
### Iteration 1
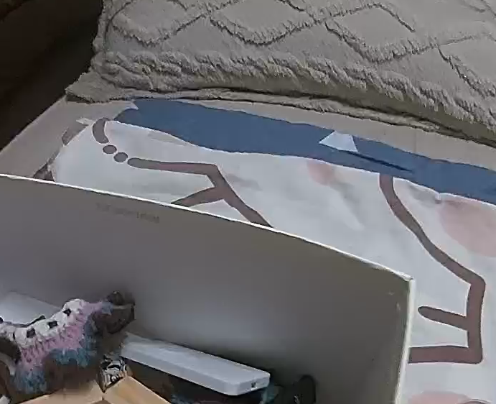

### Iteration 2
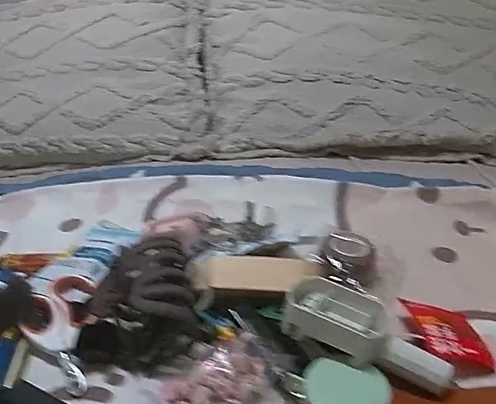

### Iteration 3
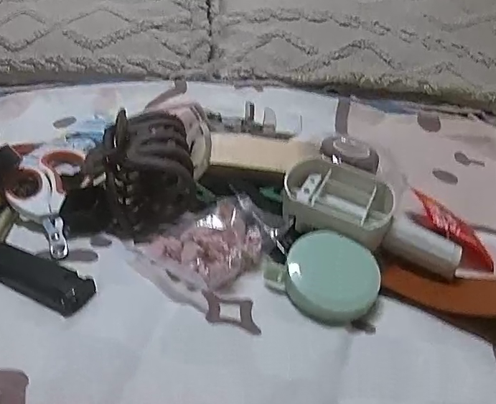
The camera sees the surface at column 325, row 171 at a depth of 10.5in.
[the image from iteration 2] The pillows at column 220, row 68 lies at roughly 28.3in from the camera.
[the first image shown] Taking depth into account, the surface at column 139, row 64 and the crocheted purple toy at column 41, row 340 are 16.7in apart.
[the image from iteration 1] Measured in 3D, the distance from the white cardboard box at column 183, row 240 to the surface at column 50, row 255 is 3.6in.
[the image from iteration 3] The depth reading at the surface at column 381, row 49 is 25.0in.
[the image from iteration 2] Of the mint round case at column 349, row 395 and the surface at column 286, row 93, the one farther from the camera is the surface at column 286, row 93.
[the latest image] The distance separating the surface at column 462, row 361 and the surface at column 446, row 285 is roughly 2.0in.
